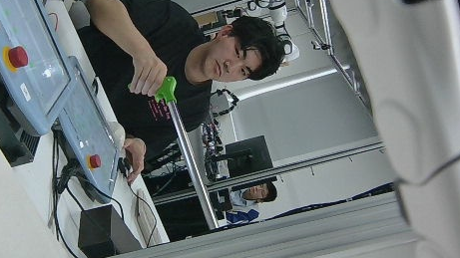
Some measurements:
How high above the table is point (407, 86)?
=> 35.6 centimetres.
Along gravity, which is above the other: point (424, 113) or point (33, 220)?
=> Point (424, 113).
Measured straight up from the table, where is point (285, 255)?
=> 30.2 centimetres.
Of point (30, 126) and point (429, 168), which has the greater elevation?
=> Point (429, 168).
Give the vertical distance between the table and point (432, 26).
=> 36.1 centimetres.
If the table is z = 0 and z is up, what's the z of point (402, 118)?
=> 35.5 centimetres.
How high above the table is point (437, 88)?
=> 36.1 centimetres.
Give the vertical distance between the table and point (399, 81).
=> 35.6 centimetres.
